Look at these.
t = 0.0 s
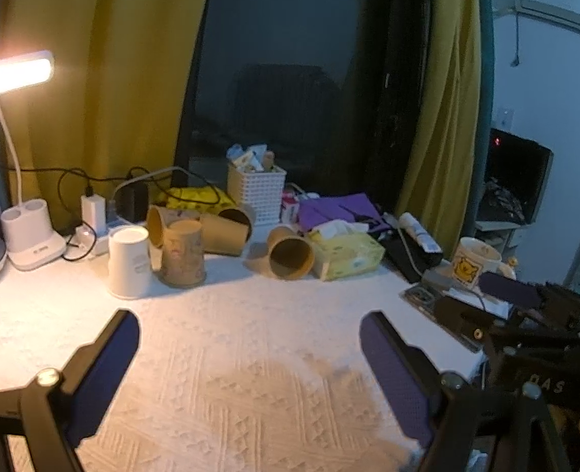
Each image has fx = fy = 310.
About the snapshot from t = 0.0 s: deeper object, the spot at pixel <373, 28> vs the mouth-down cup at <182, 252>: The spot at pixel <373, 28>
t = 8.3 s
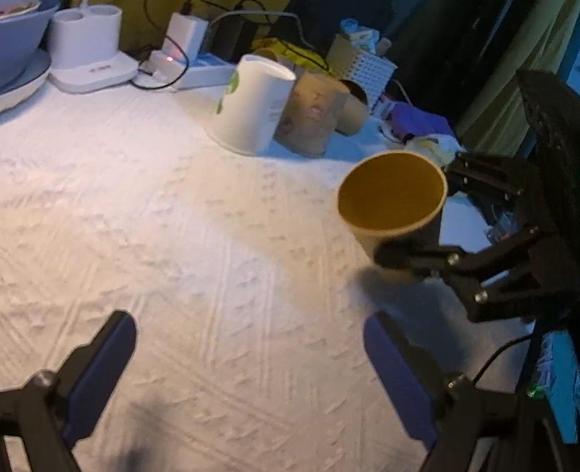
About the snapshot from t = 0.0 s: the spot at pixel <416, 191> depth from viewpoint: 1135 mm
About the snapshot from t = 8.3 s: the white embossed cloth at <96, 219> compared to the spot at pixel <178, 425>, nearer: The spot at pixel <178, 425>
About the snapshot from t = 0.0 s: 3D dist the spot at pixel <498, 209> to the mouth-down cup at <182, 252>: 1570 mm
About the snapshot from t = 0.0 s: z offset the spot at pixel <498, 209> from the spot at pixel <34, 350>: 1118 mm
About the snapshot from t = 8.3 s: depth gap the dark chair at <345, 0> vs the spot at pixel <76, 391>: 504 mm
